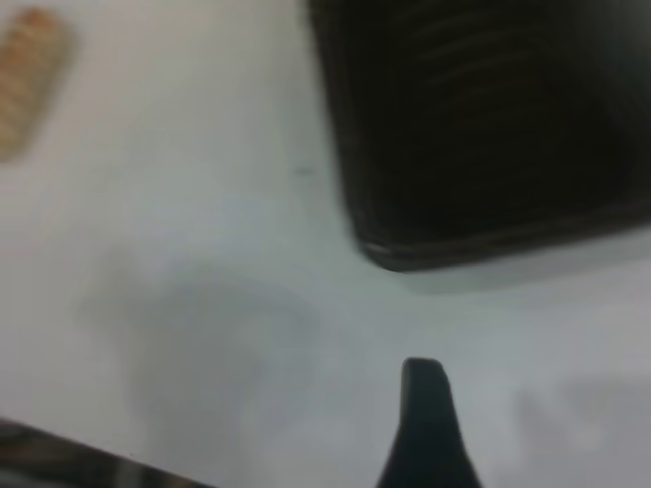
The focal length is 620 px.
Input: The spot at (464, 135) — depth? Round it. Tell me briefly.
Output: In this image, the depth of the spot at (464, 135) is roughly 0.44 meters.
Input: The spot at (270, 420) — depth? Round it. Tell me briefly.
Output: In this image, the depth of the spot at (270, 420) is roughly 0.45 meters.
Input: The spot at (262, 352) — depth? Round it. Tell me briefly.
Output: In this image, the depth of the spot at (262, 352) is roughly 0.46 meters.
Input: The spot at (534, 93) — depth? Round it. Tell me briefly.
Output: In this image, the depth of the spot at (534, 93) is roughly 0.44 meters.
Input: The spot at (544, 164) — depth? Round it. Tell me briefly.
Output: In this image, the depth of the spot at (544, 164) is roughly 0.42 meters.
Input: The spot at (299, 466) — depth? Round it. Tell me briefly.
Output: In this image, the depth of the spot at (299, 466) is roughly 0.43 meters.
